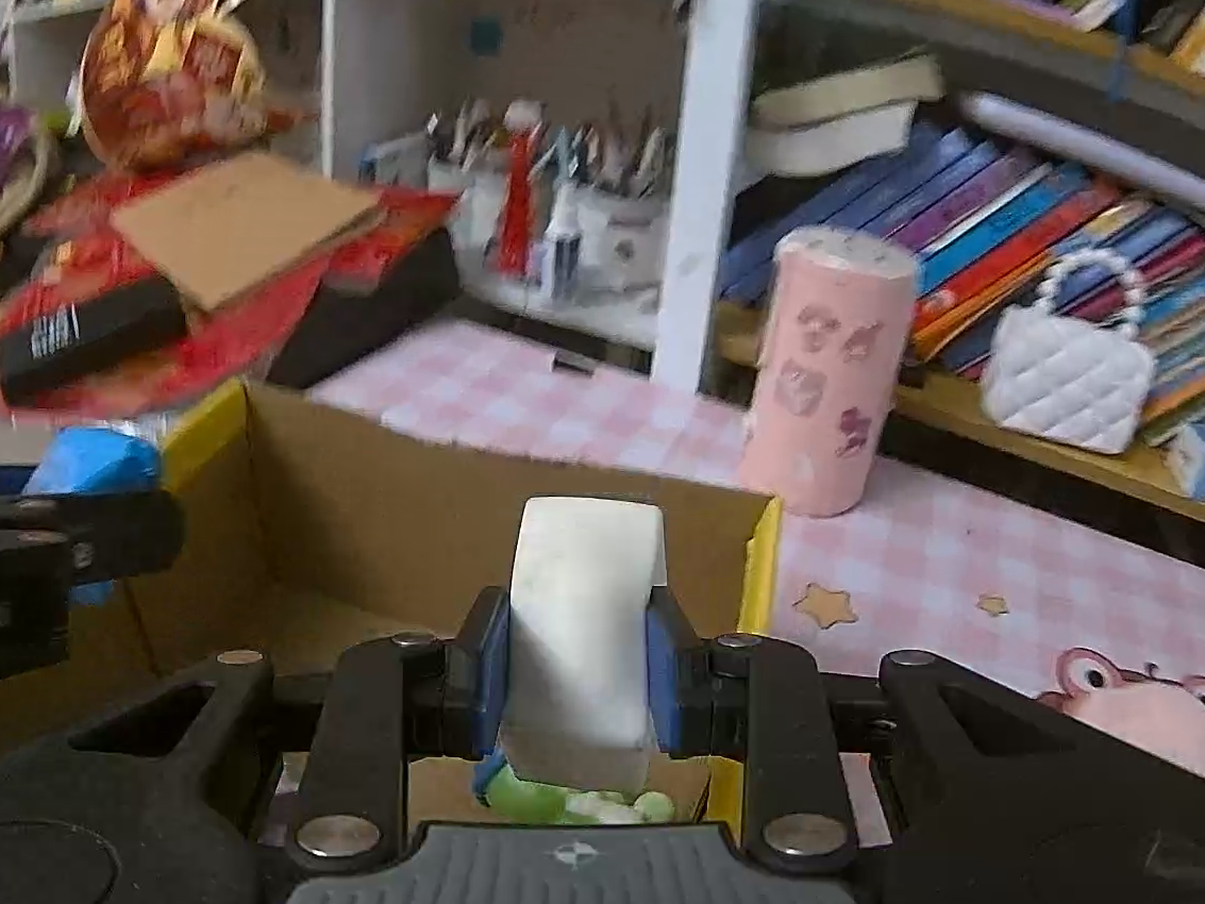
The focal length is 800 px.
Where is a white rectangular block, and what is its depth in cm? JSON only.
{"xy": [582, 625], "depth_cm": 13.2}
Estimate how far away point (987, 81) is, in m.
0.512
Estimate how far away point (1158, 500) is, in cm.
47.8
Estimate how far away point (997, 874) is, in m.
0.048
